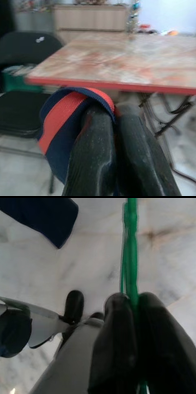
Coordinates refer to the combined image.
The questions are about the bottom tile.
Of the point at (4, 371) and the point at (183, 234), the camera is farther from the point at (4, 371).
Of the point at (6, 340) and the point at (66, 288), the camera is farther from the point at (66, 288).
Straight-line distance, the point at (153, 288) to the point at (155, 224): 0.242 metres.
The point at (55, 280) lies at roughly 0.668 metres from the camera.
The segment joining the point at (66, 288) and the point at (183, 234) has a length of 0.494 metres.
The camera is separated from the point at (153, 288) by 0.605 metres.
